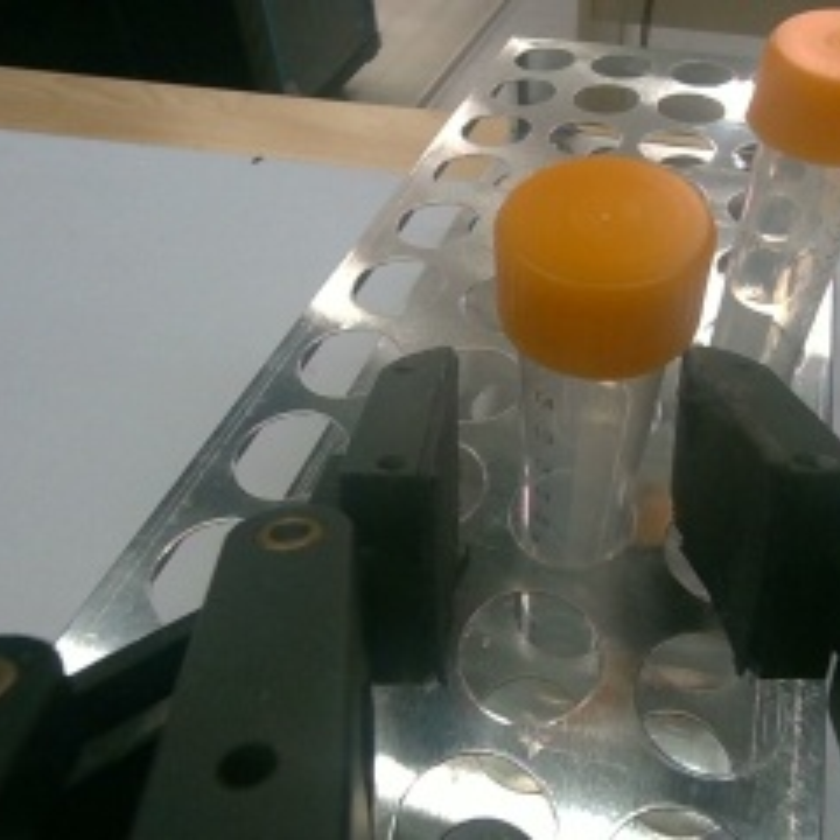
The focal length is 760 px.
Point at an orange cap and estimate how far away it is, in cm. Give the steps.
Location: (603, 225)
Opposite edges: (603, 159), (603, 376)
Apparent size = 376 - 159 = 217 px
Physical size ≈ 1.9 cm
Depth = focal length × physical size / apparent size = 760 × 1.9 / 217 = 6.7 cm
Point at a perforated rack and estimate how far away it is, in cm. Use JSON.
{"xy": [593, 733], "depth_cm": 9.4}
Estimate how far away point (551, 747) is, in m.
0.093
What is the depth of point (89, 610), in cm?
9.4
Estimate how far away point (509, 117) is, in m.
0.208
